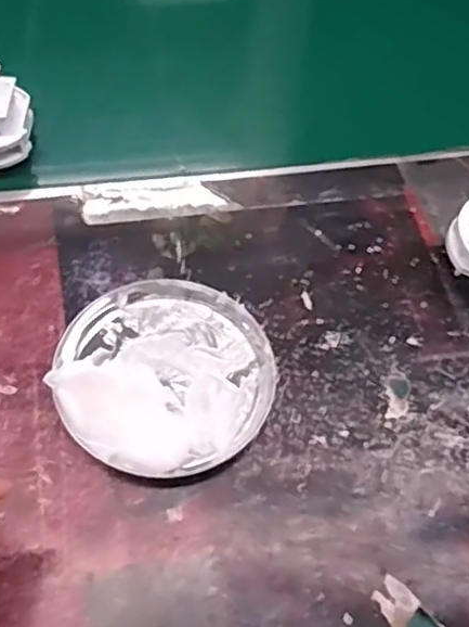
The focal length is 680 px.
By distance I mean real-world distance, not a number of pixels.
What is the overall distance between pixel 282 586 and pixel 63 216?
0.938ft

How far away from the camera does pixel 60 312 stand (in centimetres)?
42.8

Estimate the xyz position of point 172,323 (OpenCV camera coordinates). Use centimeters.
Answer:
(-4.0, 0.8, 43.2)

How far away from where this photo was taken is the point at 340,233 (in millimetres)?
483

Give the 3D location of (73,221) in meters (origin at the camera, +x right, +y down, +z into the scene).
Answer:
(-0.112, -0.061, 0.473)

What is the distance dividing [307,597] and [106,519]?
115mm

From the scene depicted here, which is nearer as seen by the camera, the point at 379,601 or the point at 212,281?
the point at 379,601

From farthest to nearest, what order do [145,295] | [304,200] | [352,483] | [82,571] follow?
[304,200] → [145,295] → [352,483] → [82,571]

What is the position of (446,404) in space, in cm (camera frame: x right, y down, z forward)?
(12.9, 5.6, 41.3)

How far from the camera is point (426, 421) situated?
1.327 ft

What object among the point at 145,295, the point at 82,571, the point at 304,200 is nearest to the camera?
the point at 82,571

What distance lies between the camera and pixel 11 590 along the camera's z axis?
0.333m

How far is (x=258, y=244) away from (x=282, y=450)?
15.1 centimetres

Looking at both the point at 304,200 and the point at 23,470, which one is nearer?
the point at 23,470

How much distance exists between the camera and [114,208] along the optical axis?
1.578 ft

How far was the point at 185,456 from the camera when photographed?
0.377 meters

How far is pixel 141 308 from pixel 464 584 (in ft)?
0.808

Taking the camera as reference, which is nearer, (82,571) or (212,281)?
(82,571)

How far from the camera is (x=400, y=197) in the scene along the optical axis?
50.7 centimetres

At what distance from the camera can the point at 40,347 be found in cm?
41.4

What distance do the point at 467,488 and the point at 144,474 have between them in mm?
183

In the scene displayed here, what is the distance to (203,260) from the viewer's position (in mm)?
461

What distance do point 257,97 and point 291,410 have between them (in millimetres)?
756
